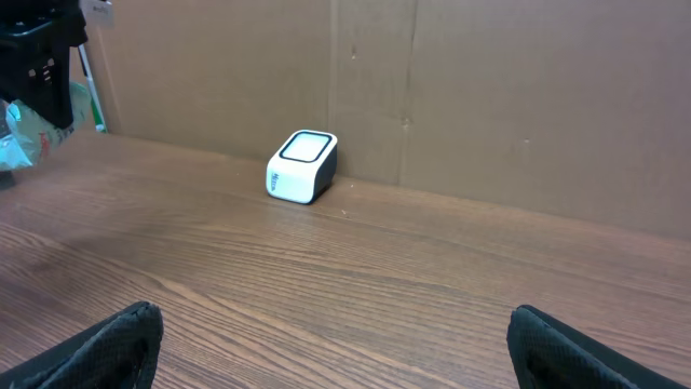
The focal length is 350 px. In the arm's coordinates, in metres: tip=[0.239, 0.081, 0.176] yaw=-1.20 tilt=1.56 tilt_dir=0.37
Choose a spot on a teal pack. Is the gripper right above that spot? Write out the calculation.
Teal pack: at (35, 138)
Where the gripper would land: below the picture
Offset right in the picture ≈ -0.274 m
Offset up in the picture ≈ 0.226 m
Picture right, in the arm's axes = (cos(yaw), sin(yaw)) = (cos(-1.20), sin(-1.20)) = (0.362, -0.932)
Picture up, in the arm's axes = (-sin(yaw), cos(yaw)) = (0.932, 0.362)
Move = offset right × picture right + offset up × picture up = -0.274 × (0.362, -0.932) + 0.226 × (0.932, 0.362) = (0.111, 0.337) m
Goal = tip + move = (0.239, 0.081) + (0.111, 0.337) = (0.350, 0.418) m
Distance to move = √(0.111² + 0.337²) = 0.355 m
Lined up (within 0.02 m)? 0.355 ≥ 0.02, so no
